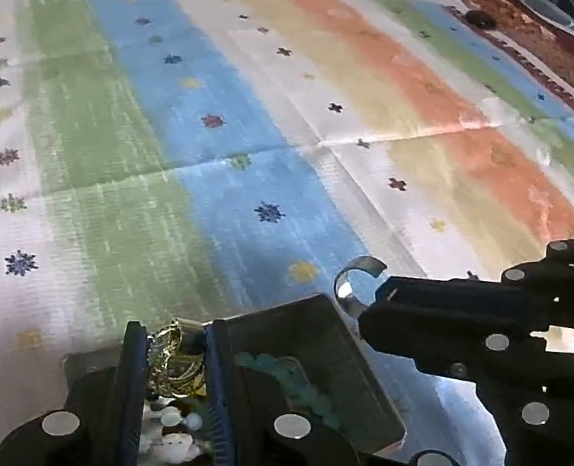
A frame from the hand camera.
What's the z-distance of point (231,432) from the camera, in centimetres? 8 centimetres.
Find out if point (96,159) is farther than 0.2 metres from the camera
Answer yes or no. Yes.
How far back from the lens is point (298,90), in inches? 19 inches.
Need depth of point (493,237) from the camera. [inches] 17 inches.
